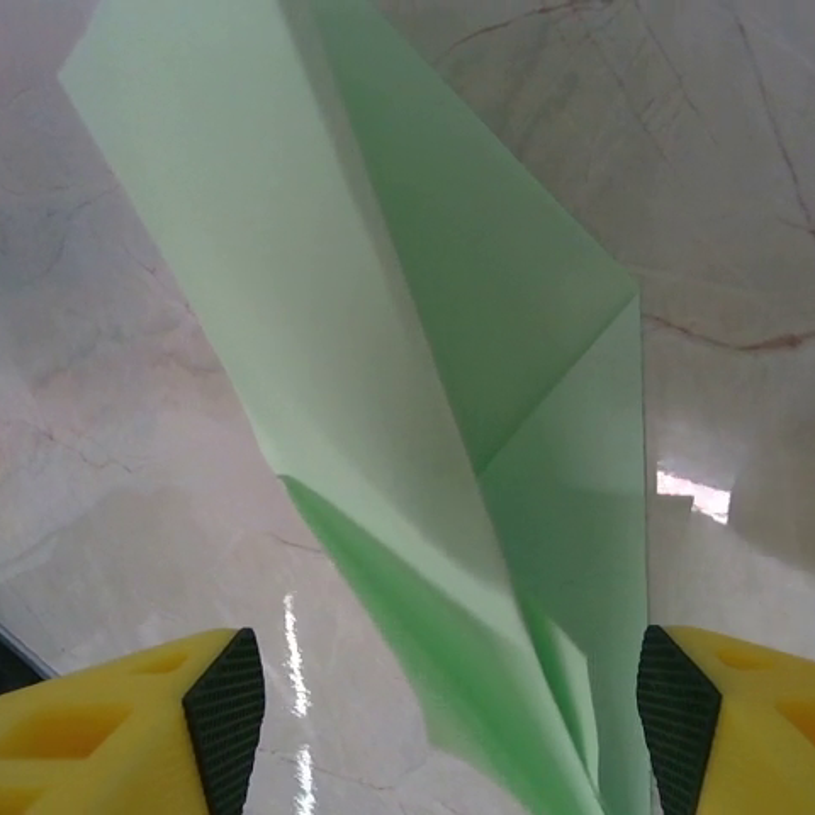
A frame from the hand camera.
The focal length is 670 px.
on the wrist cam picture how far up or down is the folded paper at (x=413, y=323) from where the fingers aim
(in cm) Number only. Count up as positive.
3.1

How far does the hand need to go straight ahead to be even with the folded paper? (in cm) Number only.
5.4

